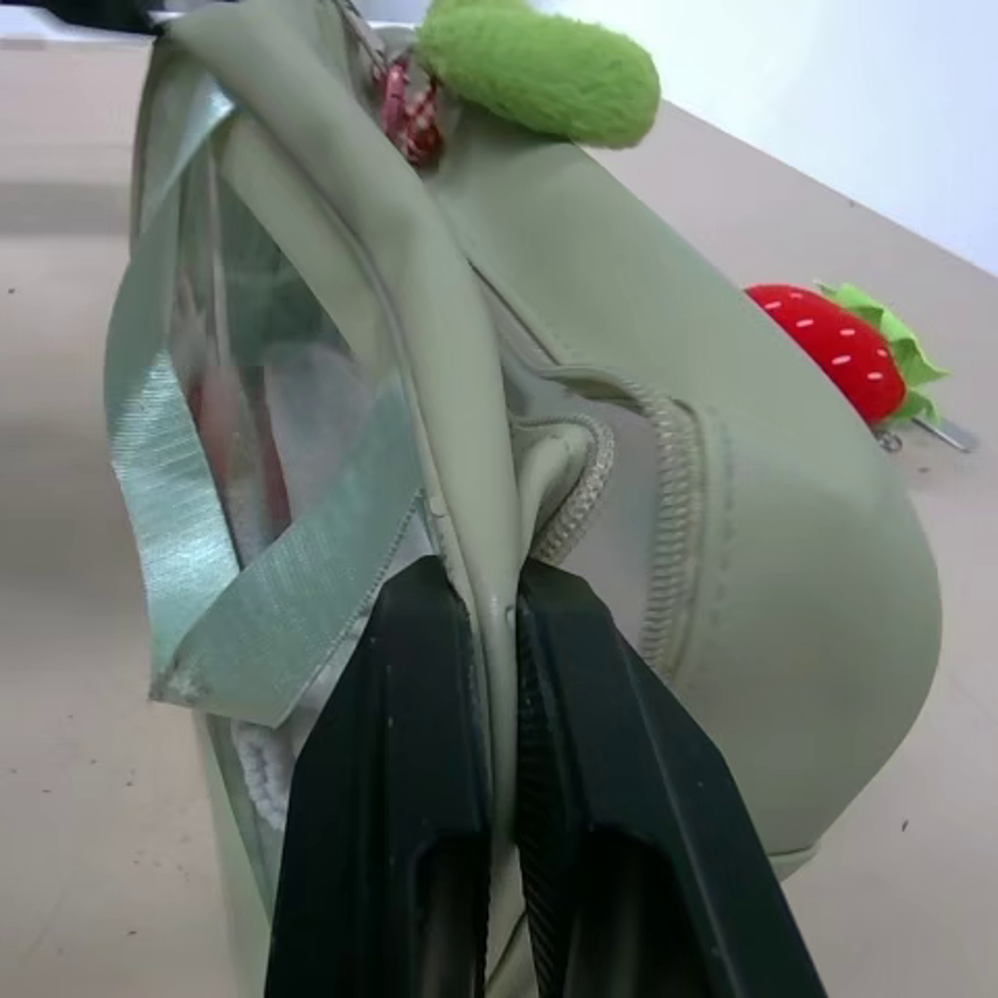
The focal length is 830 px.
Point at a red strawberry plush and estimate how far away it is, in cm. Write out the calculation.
Location: (847, 348)
Opposite edges: (786, 285), (899, 406)
Size in the image = √((899 - 786)² + (406 - 285)²) = 166 px
Real size ≈ 7.7 cm
Depth = focal length · real size / size in the image = 830 · 7.7 / 166 = 38.5 cm
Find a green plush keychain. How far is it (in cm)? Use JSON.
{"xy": [564, 77], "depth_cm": 15.6}
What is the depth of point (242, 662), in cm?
12.9
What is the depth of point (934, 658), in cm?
10.8
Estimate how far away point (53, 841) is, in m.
0.20
